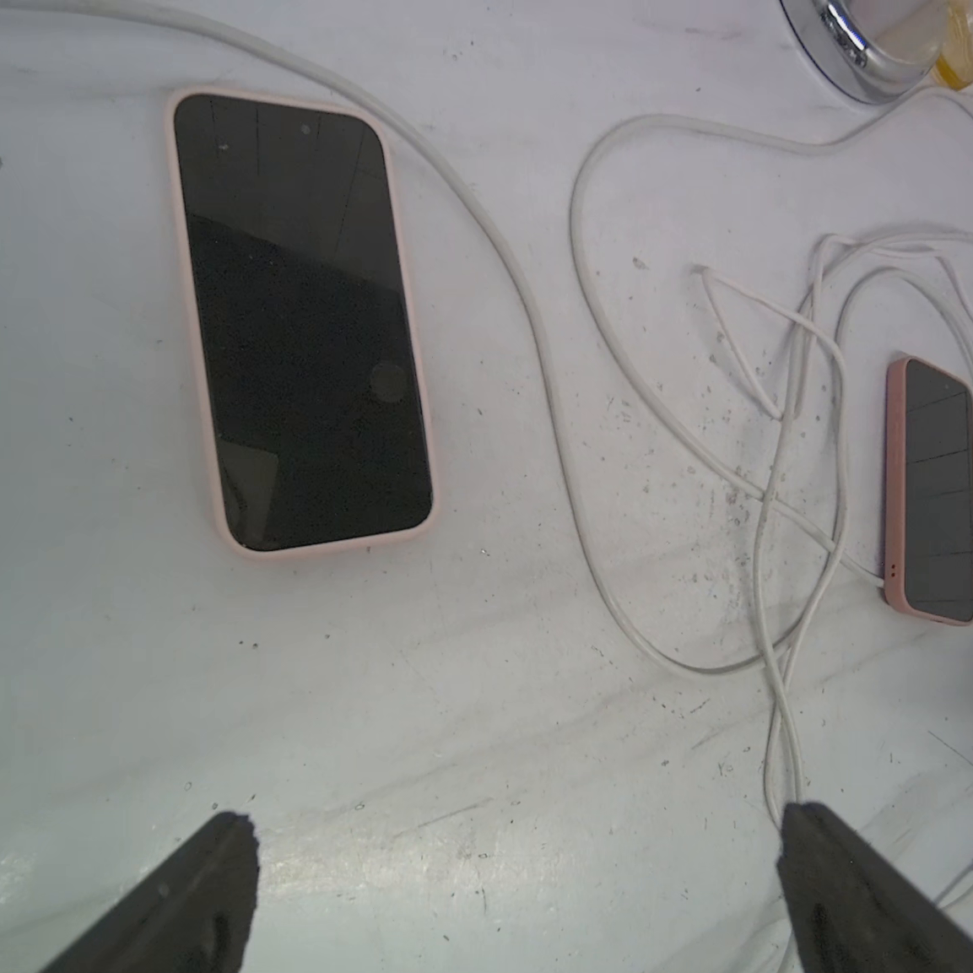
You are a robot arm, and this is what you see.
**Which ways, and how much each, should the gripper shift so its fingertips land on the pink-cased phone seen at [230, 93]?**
Estimate: 8.9 centimeters left, 11.8 centimeters up and 16.9 centimeters forward.

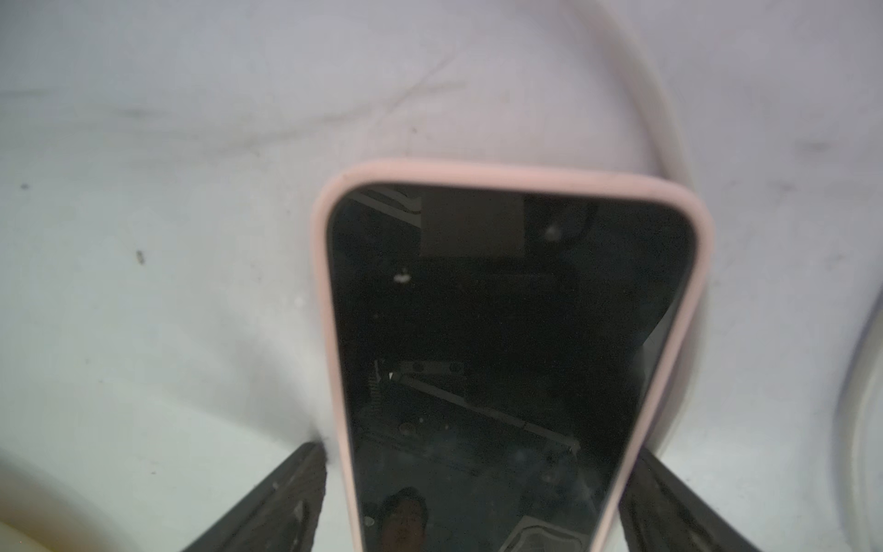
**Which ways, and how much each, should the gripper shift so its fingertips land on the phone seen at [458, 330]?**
Estimate: 0.1 centimeters right, 4.6 centimeters up and 0.5 centimeters back.

